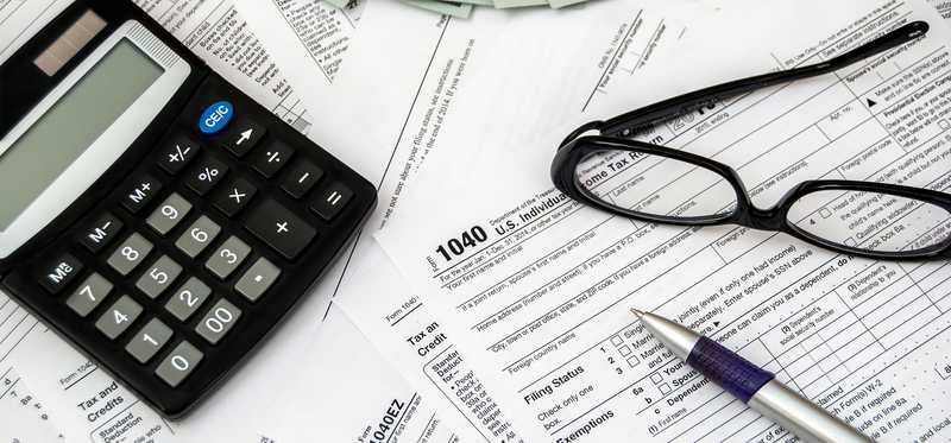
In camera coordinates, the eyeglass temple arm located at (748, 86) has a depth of 44 centimeters.
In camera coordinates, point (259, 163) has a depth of 43 centimeters.
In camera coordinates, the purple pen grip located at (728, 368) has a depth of 41 centimeters.
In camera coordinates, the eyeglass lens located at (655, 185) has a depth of 44 centimeters.
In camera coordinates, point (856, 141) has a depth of 44 centimeters.
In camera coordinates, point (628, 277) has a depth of 43 centimeters.
